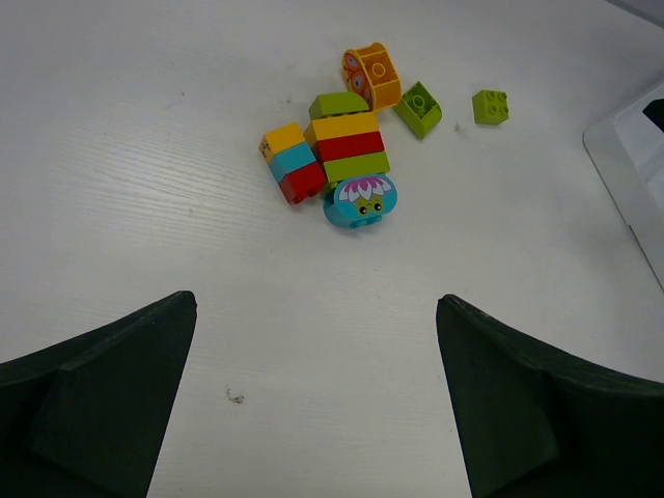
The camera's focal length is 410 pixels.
Query: When you look at this photo, can you tell me which of the two, pixel <487, 424> or pixel <147, 282>, is positioned farther away from the camera that took it?
[a] pixel <487, 424> [b] pixel <147, 282>
Result: b
Query: What's the range from the camera to pixel <238, 287>?
[a] 35 centimeters [b] 18 centimeters
Result: a
Query: depth of pixel <172, 86>
[a] 8 centimeters [b] 13 centimeters [c] 35 centimeters [d] 21 centimeters
Result: c
Query: Determine whether pixel <554, 141> is located at a distance greater than 20 centimeters from the camera.
[a] No [b] Yes
Result: b
Query: What distance is pixel <46, 100> from the camera at?
[a] 32 centimeters [b] 69 centimeters
Result: a
Query: Tell me how far into the scene pixel <135, 254> sits, measured from the camera.
[a] 32 centimeters [b] 17 centimeters
Result: a
